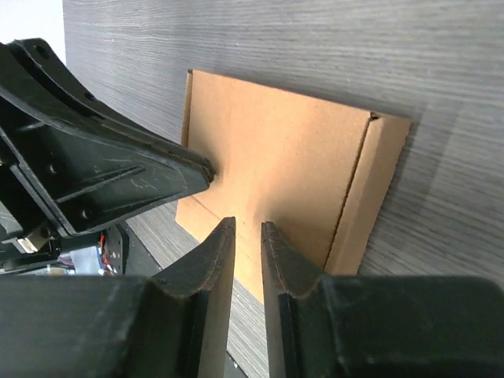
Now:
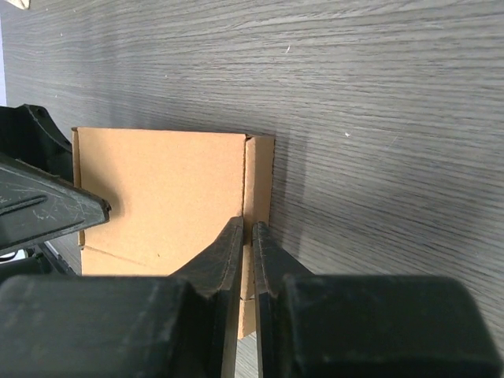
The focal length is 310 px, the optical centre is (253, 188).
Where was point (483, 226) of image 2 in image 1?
out of view
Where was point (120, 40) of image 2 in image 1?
out of view
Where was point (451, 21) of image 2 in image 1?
out of view
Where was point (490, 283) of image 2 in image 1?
out of view
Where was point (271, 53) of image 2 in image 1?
out of view
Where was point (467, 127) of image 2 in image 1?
out of view
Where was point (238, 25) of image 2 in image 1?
out of view
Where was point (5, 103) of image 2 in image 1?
[64, 54]
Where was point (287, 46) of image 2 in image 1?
out of view
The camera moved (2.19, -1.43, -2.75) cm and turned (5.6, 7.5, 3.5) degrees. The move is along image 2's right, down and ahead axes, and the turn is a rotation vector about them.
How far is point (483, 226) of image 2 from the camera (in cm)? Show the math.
In image 1: out of view, so can't triangulate
Depth ~ 10.6 cm
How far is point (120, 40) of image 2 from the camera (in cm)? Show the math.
In image 1: out of view, so can't triangulate
Depth ~ 25.9 cm
